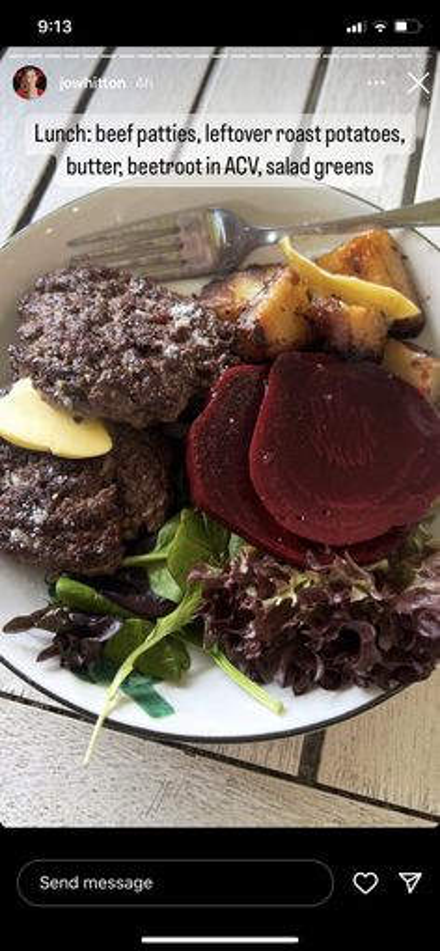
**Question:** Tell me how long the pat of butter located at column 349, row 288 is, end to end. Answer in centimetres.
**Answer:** About 6.4 cm.

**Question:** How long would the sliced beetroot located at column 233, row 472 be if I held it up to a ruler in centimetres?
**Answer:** Roughly 7.6 cm at its longest.

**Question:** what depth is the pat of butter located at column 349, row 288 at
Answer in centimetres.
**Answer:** 64.3 cm from the camera.

